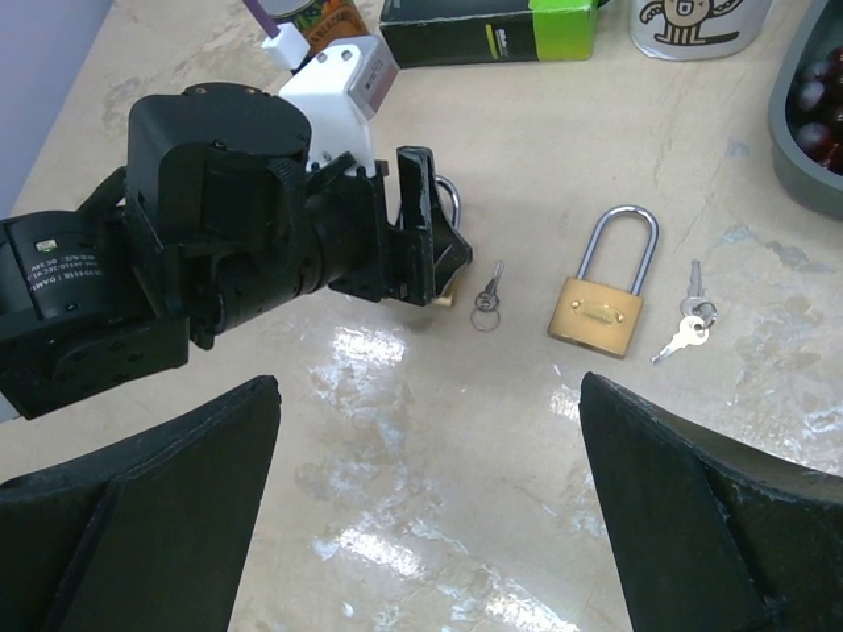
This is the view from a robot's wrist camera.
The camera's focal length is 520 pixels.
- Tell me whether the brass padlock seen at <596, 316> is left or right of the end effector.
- right
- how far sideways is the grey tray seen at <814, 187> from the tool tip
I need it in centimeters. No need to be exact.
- 24cm to the right
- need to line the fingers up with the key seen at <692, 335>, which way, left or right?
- right
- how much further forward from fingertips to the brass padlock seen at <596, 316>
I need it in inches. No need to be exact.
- 6in
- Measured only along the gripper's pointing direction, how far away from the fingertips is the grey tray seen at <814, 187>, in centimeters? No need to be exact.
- 19cm
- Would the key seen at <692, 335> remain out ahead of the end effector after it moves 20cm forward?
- nope
